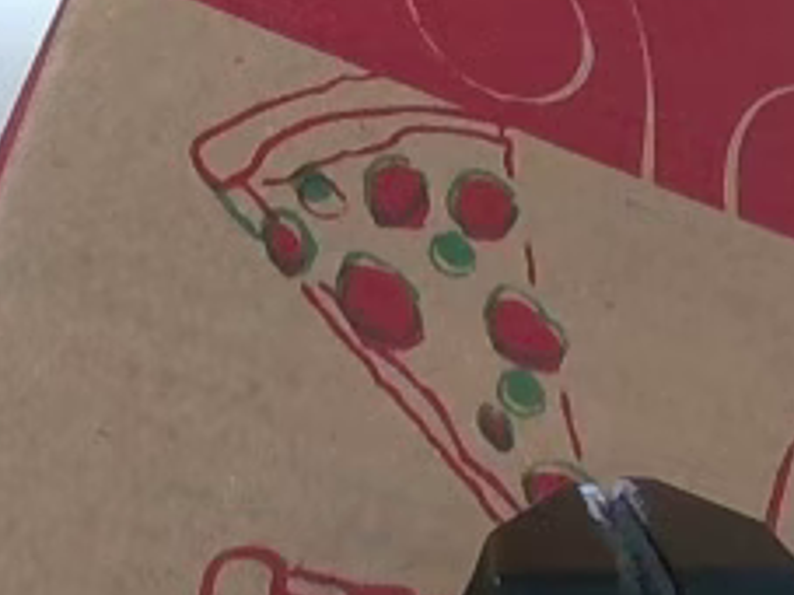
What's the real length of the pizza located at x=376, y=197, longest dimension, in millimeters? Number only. 36
